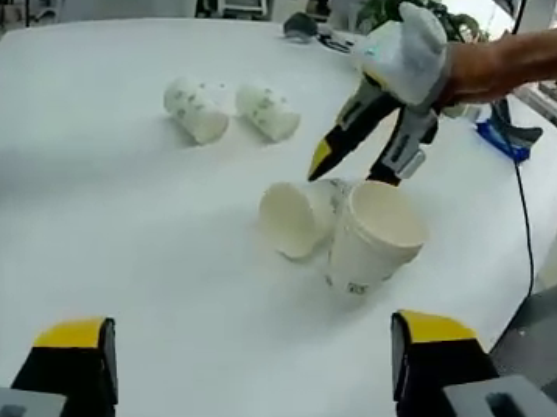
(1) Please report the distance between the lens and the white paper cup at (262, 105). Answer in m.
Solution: 0.475 metres
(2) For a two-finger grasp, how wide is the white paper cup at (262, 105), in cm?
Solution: 5.8 centimetres
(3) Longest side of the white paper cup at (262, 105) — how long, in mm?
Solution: 107 millimetres
